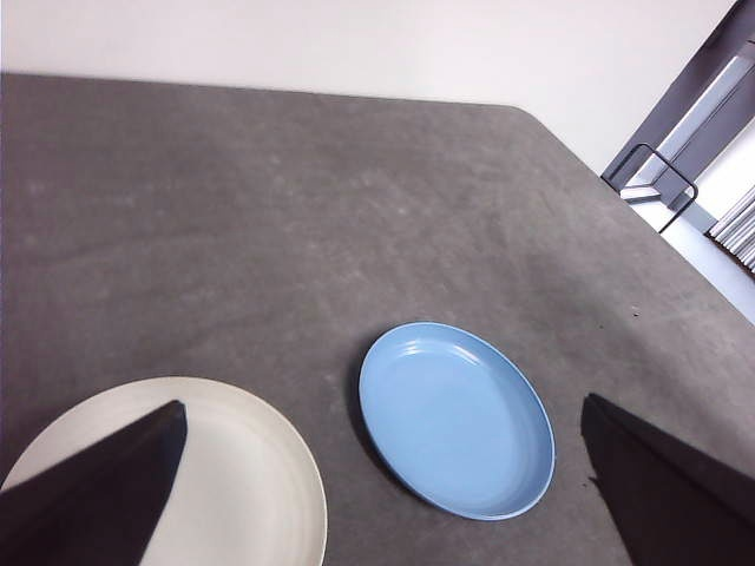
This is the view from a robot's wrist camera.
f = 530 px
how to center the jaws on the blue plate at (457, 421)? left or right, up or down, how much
I'd say 6.6 centimetres right and 23.2 centimetres down.
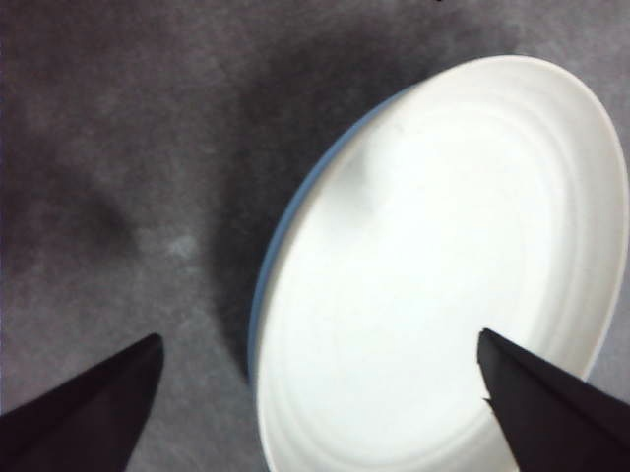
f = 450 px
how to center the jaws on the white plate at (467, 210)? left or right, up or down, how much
I'd say 6.5 centimetres right and 1.0 centimetres up.
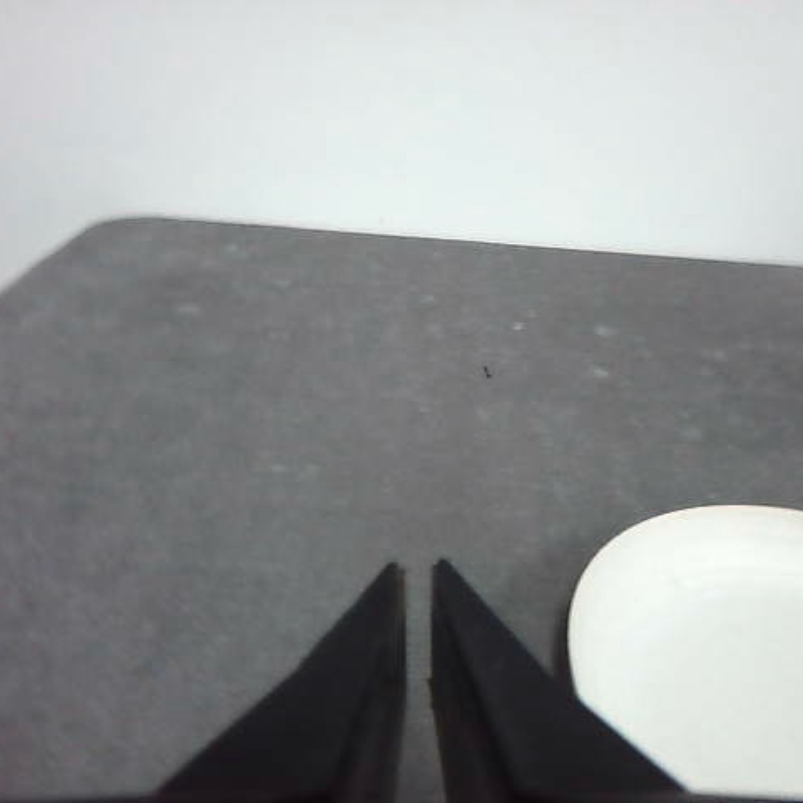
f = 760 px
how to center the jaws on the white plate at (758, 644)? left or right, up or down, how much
I'd say 13.4 centimetres right and 12.6 centimetres down.
